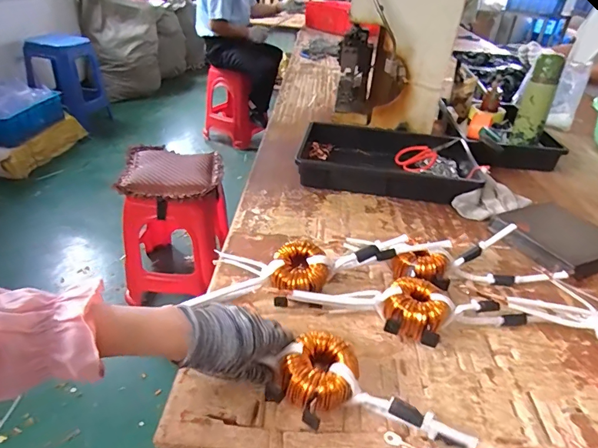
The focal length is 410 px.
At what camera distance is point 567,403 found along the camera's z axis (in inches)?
17.87

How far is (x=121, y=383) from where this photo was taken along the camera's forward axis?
1.193 meters

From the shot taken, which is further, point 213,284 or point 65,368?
point 213,284

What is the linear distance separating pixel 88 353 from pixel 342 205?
1.777 ft

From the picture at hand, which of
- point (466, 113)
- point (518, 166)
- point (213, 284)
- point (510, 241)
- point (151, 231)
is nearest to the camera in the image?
point (213, 284)

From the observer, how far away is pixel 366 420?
426mm

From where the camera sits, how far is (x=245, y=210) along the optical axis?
2.437 ft

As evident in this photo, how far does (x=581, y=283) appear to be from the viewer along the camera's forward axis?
62.1cm

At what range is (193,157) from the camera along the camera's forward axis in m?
1.407

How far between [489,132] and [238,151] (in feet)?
5.560

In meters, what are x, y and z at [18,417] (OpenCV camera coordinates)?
(-0.740, 0.512, 1.075)

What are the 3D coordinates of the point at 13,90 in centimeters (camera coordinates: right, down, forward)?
(-147.3, -68.9, 210.3)

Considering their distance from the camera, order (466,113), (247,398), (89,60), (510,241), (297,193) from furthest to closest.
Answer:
(89,60), (466,113), (297,193), (510,241), (247,398)

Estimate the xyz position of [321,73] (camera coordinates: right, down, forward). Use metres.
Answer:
(0.085, -0.565, 1.530)

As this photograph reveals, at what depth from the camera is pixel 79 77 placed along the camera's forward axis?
241.3 cm

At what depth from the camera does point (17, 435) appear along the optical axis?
1050 mm

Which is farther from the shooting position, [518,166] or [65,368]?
[518,166]

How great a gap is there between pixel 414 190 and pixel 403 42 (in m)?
0.338

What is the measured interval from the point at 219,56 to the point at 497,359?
2.067 meters

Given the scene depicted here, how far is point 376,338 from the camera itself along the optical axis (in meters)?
0.514

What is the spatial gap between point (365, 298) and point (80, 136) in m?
2.359

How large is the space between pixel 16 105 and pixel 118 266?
3.889 feet

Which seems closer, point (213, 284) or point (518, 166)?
point (213, 284)
